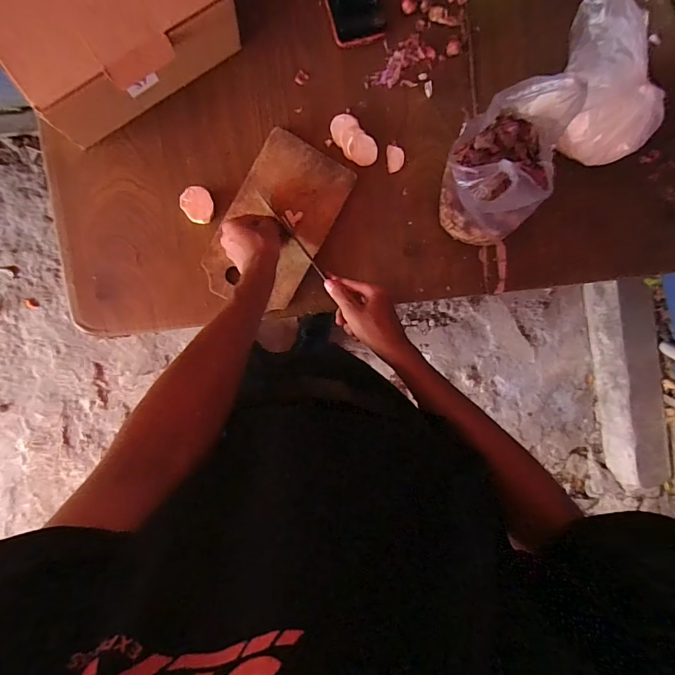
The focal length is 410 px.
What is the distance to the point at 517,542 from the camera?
0.362 meters

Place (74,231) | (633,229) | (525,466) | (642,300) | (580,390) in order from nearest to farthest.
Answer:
(525,466)
(74,231)
(633,229)
(642,300)
(580,390)

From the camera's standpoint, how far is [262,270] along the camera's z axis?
1.522 feet

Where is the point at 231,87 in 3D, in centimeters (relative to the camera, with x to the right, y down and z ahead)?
(-15.0, -35.3, 58.2)

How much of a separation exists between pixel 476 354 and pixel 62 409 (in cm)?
138.4

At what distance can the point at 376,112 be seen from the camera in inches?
24.04

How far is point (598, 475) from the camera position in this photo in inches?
60.77

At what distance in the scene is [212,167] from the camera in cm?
58.2

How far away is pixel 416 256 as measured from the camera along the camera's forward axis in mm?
640

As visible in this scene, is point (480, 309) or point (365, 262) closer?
point (365, 262)

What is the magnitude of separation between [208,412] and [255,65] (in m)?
0.514

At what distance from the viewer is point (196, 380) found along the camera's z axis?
0.334 meters

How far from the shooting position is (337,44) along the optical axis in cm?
59.3

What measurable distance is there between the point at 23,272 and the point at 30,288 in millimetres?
51

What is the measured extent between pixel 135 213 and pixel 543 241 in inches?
24.24

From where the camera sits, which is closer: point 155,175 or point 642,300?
point 155,175

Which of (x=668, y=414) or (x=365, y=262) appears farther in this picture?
(x=668, y=414)

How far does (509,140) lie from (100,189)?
1.839ft

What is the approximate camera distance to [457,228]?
23.46 inches

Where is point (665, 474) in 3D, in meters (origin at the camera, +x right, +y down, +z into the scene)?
(1.154, 0.480, 1.449)

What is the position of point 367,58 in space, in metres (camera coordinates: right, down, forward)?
(0.043, -0.408, 0.603)

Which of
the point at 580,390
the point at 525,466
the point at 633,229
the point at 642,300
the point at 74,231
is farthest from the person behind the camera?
the point at 580,390

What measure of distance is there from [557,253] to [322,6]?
1.665 ft
